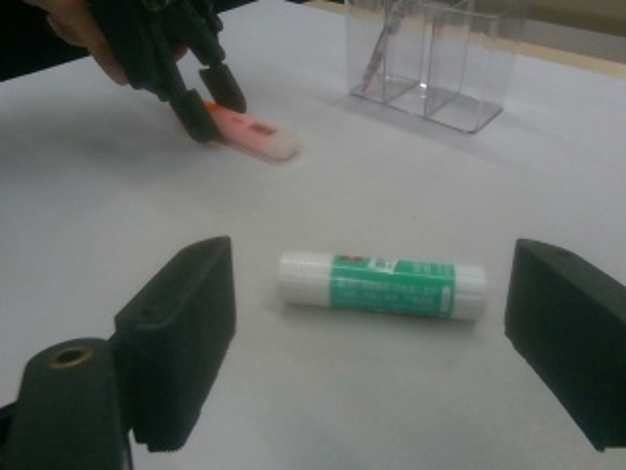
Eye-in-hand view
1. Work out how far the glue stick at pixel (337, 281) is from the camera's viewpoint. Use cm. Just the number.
19.7
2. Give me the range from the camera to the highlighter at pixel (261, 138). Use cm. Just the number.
31.3
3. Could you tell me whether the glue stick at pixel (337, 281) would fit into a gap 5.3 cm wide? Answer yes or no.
yes
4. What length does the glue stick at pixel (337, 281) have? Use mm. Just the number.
94
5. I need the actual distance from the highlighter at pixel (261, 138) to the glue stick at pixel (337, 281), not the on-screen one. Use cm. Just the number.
15.8
